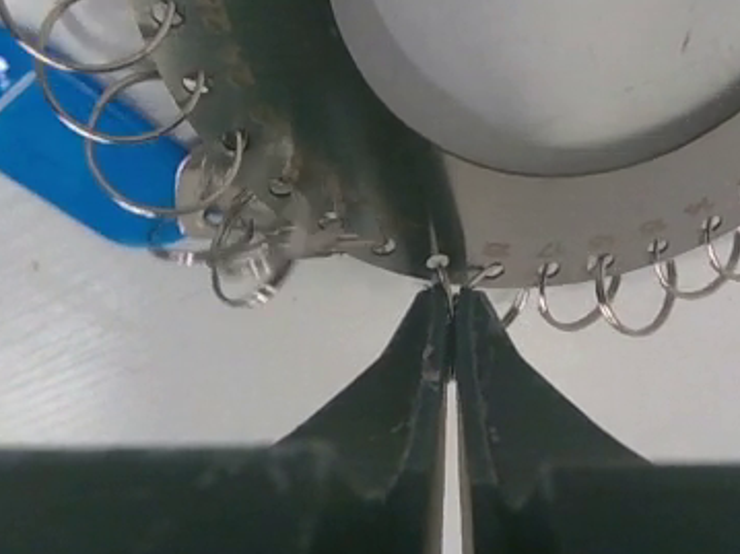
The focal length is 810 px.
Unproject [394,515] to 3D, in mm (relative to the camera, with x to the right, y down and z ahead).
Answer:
(1, 13, 45)

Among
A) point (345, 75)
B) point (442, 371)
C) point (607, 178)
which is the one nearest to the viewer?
point (442, 371)

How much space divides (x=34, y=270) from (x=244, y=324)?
41 millimetres

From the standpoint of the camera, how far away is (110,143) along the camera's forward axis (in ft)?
0.437

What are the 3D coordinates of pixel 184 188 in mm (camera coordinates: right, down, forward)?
(-31, -15, 139)

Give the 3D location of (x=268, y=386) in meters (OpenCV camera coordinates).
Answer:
(-0.022, 0.024, 0.186)

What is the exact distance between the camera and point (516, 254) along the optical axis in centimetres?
15.7

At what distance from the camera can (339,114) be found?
132 mm

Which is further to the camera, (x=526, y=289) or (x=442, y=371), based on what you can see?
(x=526, y=289)

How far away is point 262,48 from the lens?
122 millimetres

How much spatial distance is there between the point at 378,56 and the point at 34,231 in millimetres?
69

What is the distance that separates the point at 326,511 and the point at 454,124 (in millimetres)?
112

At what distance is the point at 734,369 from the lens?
0.674ft

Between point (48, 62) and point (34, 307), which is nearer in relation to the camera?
point (48, 62)

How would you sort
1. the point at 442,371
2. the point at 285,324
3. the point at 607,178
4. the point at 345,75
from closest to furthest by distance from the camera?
the point at 442,371, the point at 345,75, the point at 607,178, the point at 285,324

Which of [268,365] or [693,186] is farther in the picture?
[268,365]

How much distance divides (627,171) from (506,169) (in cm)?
2.4

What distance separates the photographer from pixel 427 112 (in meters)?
0.138

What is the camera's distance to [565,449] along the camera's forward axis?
79 millimetres

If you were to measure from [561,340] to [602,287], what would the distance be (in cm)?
1.9

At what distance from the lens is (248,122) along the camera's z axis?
0.130 metres

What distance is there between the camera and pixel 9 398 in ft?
0.587
